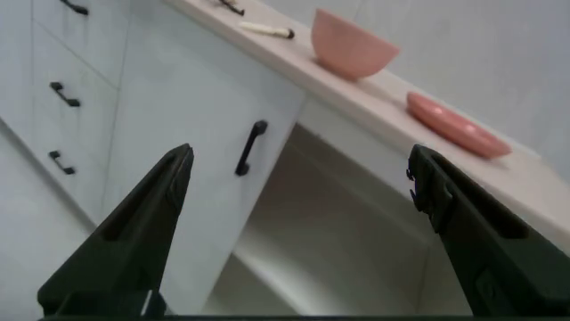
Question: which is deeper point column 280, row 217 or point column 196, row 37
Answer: point column 280, row 217

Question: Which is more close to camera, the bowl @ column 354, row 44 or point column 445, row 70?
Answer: the bowl @ column 354, row 44

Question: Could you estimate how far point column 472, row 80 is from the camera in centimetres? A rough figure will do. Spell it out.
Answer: seventy-four centimetres

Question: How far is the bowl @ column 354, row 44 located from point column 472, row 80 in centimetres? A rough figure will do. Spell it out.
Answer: fifty-three centimetres

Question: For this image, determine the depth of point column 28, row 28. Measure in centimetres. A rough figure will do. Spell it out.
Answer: seventy-nine centimetres

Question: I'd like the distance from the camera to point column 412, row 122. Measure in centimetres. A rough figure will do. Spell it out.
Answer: thirty-seven centimetres

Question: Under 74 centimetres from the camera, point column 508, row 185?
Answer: yes

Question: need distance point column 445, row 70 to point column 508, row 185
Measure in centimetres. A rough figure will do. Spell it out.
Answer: fifty-seven centimetres

